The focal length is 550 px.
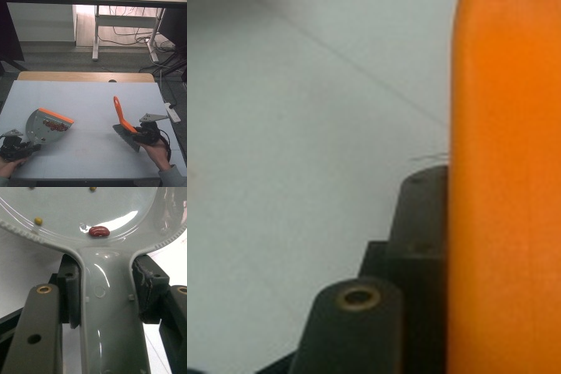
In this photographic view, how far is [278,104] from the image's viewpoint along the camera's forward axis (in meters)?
0.260

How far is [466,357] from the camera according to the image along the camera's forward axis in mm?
71

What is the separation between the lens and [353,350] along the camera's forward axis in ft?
0.207

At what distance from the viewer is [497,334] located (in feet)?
0.231

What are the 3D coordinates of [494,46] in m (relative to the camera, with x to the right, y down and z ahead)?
(0.020, -0.023, 0.087)

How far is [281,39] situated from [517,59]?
0.220 metres

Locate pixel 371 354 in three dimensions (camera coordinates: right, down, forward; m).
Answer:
(0.000, 0.019, 0.062)

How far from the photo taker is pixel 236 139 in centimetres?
25.6

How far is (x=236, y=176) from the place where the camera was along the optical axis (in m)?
0.243

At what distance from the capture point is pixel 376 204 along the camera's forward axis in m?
0.212

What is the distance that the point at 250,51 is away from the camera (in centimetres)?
28.9

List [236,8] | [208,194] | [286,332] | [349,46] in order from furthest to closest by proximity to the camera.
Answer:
1. [236,8]
2. [349,46]
3. [208,194]
4. [286,332]

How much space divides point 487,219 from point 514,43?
3.1 centimetres

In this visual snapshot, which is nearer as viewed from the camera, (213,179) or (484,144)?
(484,144)

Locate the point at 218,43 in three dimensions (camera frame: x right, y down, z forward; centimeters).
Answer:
(-8.0, -7.5, 30.1)

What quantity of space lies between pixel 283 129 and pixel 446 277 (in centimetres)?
18.3

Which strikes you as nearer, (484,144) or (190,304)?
(484,144)

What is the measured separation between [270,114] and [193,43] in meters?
0.082

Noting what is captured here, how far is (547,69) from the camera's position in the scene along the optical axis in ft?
0.276

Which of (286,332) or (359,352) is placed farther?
(286,332)

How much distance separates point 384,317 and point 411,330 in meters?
0.011

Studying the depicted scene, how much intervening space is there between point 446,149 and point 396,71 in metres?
0.052

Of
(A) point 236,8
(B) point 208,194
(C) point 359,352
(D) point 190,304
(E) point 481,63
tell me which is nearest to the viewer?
(C) point 359,352
